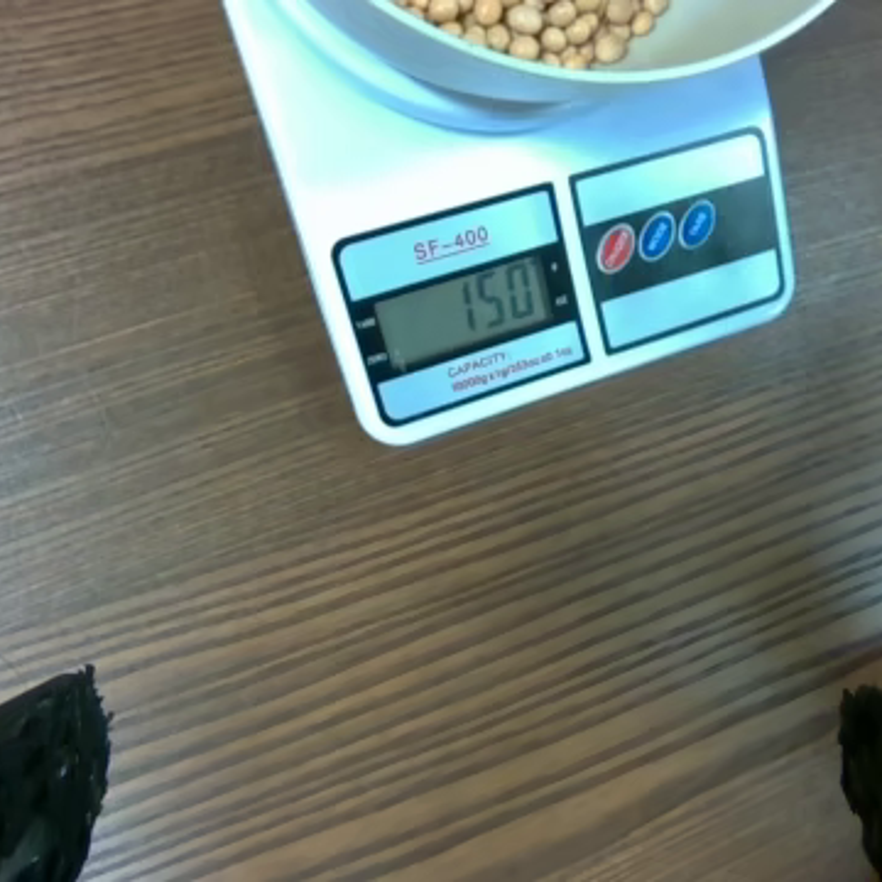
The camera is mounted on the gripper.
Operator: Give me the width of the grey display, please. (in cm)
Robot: about 2.1 cm
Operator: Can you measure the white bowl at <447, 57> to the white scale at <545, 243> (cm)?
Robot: about 8.9 cm
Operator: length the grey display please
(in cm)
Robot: about 5.0 cm
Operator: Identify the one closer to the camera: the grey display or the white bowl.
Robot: the white bowl
